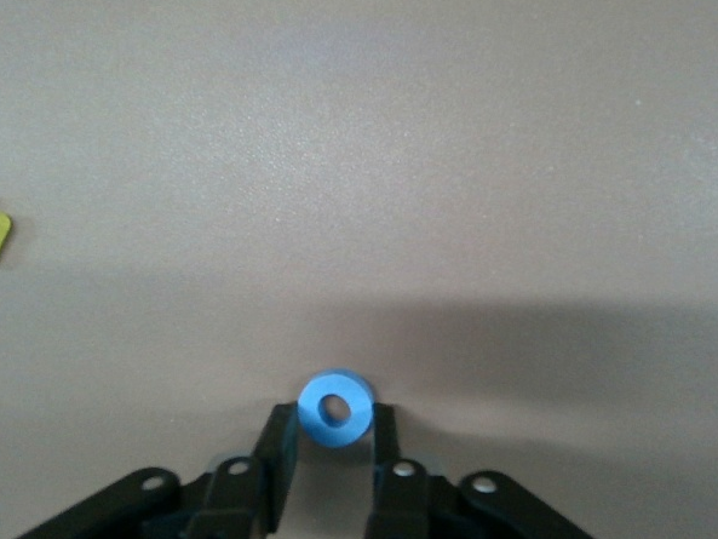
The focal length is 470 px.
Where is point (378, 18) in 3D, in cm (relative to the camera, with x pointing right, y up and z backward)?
(0.6, 8.4, -15.4)

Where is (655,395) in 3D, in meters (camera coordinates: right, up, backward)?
(0.097, -0.041, -0.150)

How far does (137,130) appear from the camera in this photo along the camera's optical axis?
167 mm

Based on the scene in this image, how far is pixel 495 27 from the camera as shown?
5.90 inches

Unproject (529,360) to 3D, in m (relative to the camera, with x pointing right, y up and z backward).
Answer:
(0.057, -0.030, -0.154)

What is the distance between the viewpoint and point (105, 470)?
176mm

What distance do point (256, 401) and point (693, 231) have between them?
156mm

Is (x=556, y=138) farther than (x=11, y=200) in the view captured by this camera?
No

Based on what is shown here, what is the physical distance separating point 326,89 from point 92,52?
8.7 centimetres

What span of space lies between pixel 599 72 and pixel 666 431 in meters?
0.118

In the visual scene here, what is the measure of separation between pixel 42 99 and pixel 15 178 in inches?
1.21

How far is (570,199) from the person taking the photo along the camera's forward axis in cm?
15.0

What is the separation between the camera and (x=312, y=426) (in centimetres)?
15.7

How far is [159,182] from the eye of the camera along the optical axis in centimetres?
16.7

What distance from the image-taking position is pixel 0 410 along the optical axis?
18.0 cm

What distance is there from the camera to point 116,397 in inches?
6.84

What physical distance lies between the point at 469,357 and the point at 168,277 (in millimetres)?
109

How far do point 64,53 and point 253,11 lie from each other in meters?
0.072

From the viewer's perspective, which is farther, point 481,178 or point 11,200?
point 11,200

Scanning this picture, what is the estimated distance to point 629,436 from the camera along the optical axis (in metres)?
0.152

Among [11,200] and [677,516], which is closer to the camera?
[677,516]
